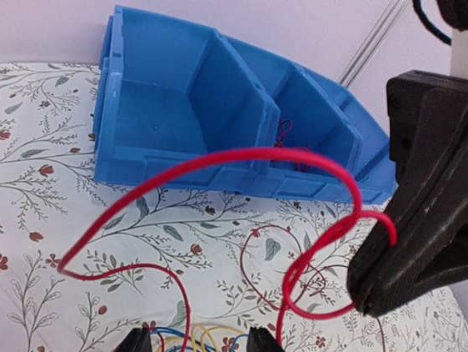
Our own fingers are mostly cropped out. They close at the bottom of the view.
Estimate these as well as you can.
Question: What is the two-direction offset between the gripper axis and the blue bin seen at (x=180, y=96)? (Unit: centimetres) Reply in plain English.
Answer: The sideways and vertical offset from the gripper's axis to the blue bin seen at (x=180, y=96) is 3.0 cm to the left and 4.7 cm up.

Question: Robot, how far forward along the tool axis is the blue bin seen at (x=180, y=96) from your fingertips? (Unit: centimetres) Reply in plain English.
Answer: In the gripper's forward direction, the gap from the tips to the blue bin seen at (x=180, y=96) measures 37.4 cm.

